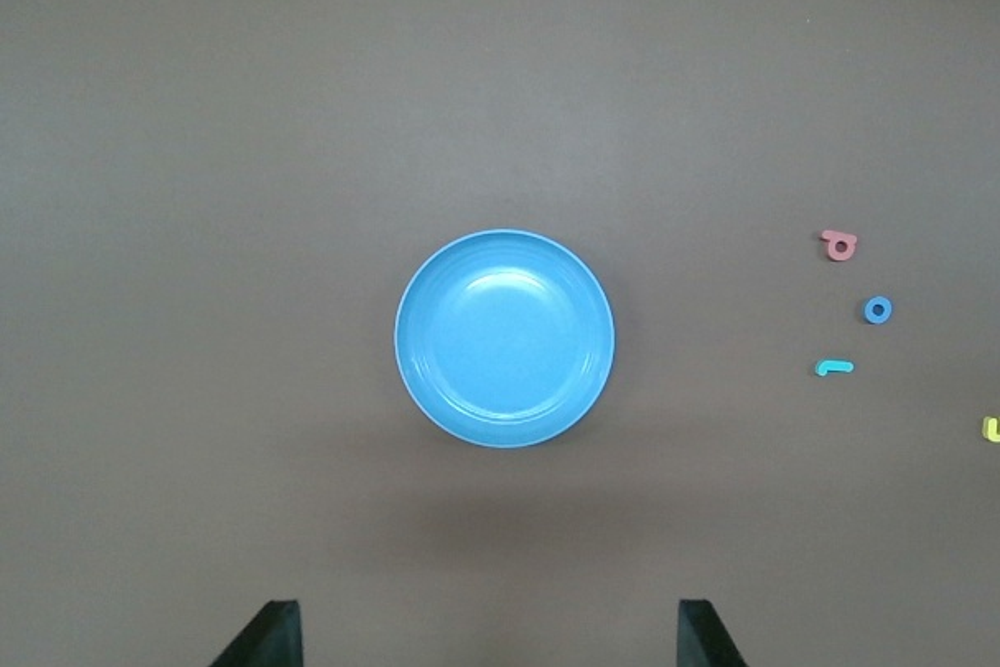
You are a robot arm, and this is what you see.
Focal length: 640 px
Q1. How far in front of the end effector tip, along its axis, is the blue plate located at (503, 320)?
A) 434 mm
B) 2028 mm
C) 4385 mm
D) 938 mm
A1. A)

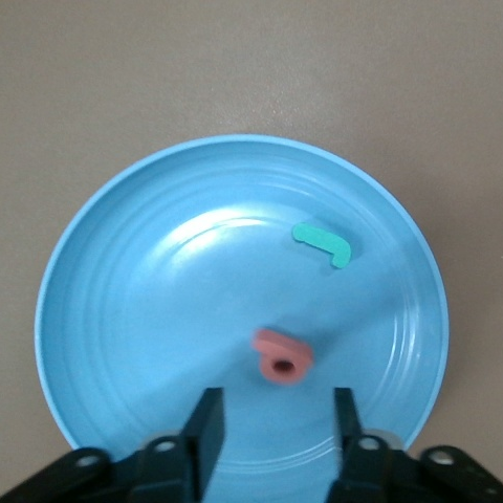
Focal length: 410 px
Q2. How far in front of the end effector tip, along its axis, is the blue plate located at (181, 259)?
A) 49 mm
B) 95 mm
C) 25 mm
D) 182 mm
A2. A)

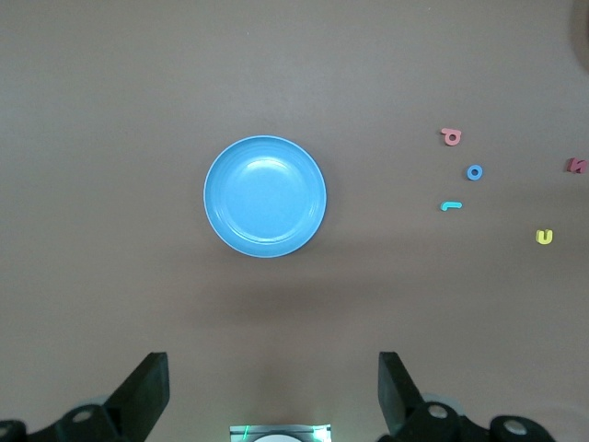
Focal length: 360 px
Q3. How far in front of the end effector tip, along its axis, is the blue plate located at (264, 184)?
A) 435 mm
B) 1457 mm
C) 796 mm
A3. A)

